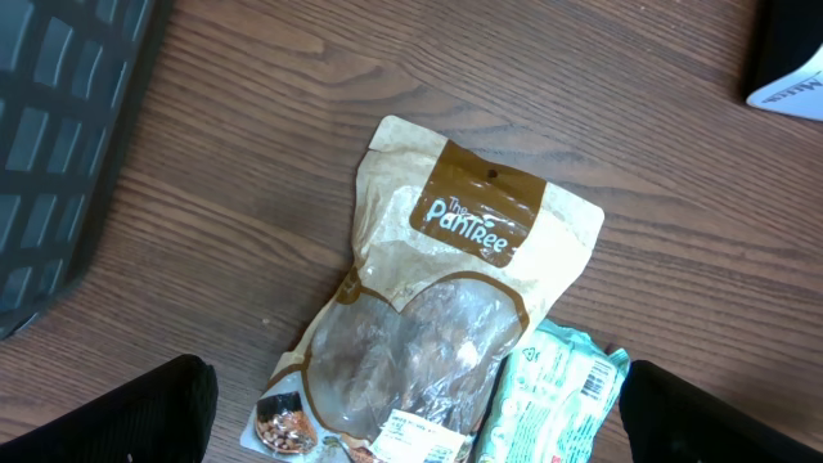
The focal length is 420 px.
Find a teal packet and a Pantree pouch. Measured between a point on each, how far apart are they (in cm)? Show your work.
Teal packet: at (561, 380), depth ≈ 27.0 cm
Pantree pouch: at (472, 236), depth ≈ 25.1 cm
Offset in the image plane ≈ 11.2 cm
Depth offset = 27.0 - 25.1 = 1.9 cm
Distance = √(offset in the image plane² + depth offset²) = √(11.2² + 1.9²) = 11.4 cm
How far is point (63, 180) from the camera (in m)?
0.204
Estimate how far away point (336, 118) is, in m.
0.271
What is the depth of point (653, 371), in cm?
8.5
